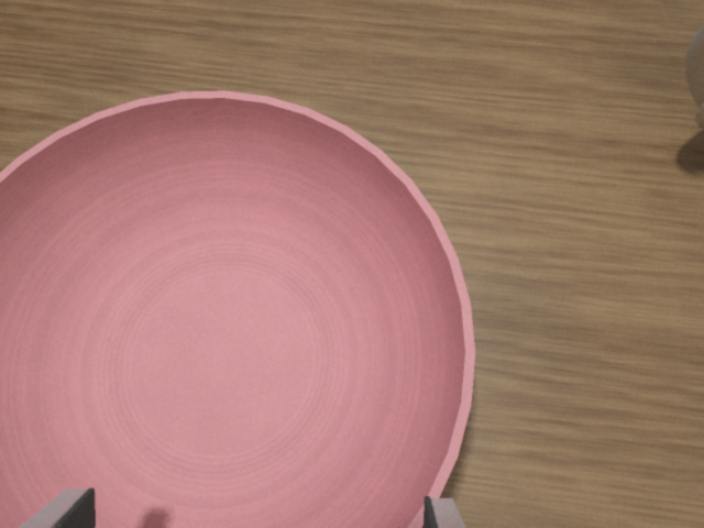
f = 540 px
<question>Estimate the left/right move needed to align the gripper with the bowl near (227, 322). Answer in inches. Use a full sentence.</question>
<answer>The horizontal offset in the image from the tool tip to the bowl near (227, 322) is 1.0 inches left.</answer>
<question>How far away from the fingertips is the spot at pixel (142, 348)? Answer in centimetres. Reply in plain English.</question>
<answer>Straight-line range from the fingertips to the spot at pixel (142, 348): 9.6 centimetres.</answer>
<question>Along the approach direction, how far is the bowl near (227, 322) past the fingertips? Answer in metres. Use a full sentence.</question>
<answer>Along where the gripper points, the separation between its tips and the bowl near (227, 322) is 0.076 metres.</answer>
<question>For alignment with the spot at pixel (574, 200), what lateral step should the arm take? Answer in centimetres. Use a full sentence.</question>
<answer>The horizontal offset in the image from the tool tip to the spot at pixel (574, 200) is 12.3 centimetres right.</answer>
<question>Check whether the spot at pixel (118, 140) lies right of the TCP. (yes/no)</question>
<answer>no</answer>
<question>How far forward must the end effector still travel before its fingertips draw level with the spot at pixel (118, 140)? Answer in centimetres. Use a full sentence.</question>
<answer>In the gripper's forward direction, the gap from the tips to the spot at pixel (118, 140) measures 6.7 centimetres.</answer>
